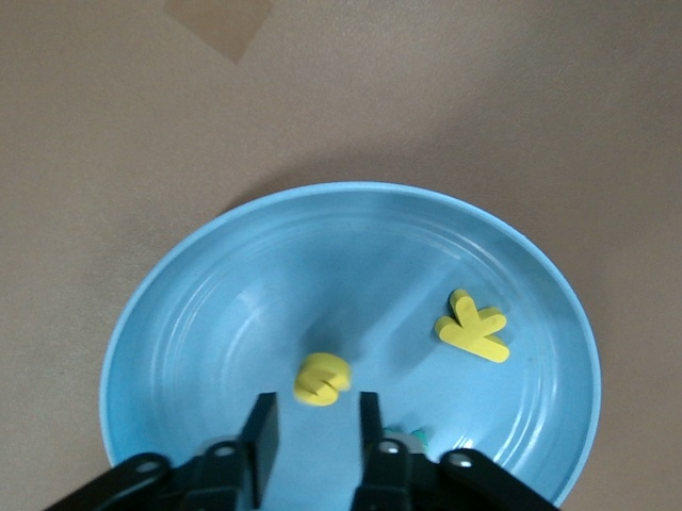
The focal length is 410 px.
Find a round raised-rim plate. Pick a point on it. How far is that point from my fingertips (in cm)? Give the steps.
Where the fingertips would meet: pixel (318, 416), depth ≈ 16.4 cm
Round raised-rim plate: pixel (346, 270), depth ≈ 16.6 cm
Ahead = object depth - fingertip depth = 16.6 - 16.4 = 0.2 cm
Right of the fingertips ≈ 1.1 cm
Down from the fingertips ≈ -5.8 cm
Total distance = √(ahead² + right² + down²) = √(0.2² + 1.1² + (-5.8)²) = 5.9 cm
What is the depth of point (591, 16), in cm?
14.5
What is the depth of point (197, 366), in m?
0.17
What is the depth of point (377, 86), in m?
0.15
